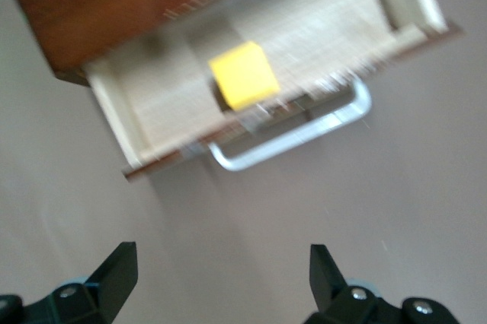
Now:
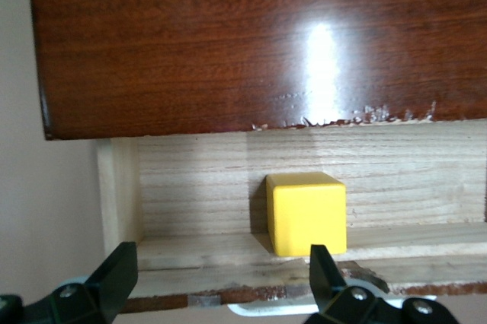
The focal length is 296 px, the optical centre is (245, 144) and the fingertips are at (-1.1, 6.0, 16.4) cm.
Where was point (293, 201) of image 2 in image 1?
[227, 68]
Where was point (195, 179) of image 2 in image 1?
[171, 96]
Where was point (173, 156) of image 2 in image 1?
[148, 84]
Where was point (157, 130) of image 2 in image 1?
[113, 42]
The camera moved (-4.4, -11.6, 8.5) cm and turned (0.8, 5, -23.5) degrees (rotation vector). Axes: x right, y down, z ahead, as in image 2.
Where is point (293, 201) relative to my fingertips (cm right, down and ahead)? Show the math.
In image 1: (227, 68)
Lens distortion: small
Corrected for the turn = (227, 68) rotated by (-0.8, -5, 23.5) degrees = (233, 66)
Shift in y = 66 - 201 = -135 px
Pixels from centre = 66 - 144 = -78 px
Depth = (focal length * move down - pixels from centre * move ahead) / shift = (296 * (-11.6) - (-78) * 8.5) / (-135) = (-3433.6 - (-663)) / (-135) = -2770.6 / (-135) = 20.5 cm
Right of the camera = (x - centre x) * depth / focal length = (293 - 245) * 20.5 / 296 = 3.3 cm
Down from the camera = (y - centre y) * depth / focal length = (201 - 144) * 20.5 / 296 = 3.9 cm
From the fingertips = (right, down, depth) - fingertips = (3.3, 3.9, 20.5) - (-1.1, 6.0, 16.4) = (4.4, -2.1, 4.1) cm
Would closing now pinch that exact spot? no
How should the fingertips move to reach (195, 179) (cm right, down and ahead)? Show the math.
In image 1: (171, 96)
Lens distortion: small
Corrected for the turn = (171, 96) rotated by (-0.8, -5, 23.5) degrees = (169, 68)
Shift in y = 68 - 179 = -111 px
Pixels from centre = 68 - 144 = -76 px
Depth = (focal length * move down - pixels from centre * move ahead) / shift = (296 * (-11.6) - (-76) * 8.5) / (-111) = (-3433.6 - (-646)) / (-111) = -2787.6 / (-111) = 25.1 cm
Right of the camera = (x - centre x) * depth / focal length = (195 - 245) * 25.1 / 296 = -4.2 cm
Down from the camera = (y - centre y) * depth / focal length = (179 - 144) * 25.1 / 296 = 3.0 cm
From the fingertips = (right, down, depth) - fingertips = (-4.2, 3.0, 25.1) - (-1.1, 6.0, 16.4) = (-3.1, -3.0, 8.7) cm
Would closing now pinch that exact spot? no
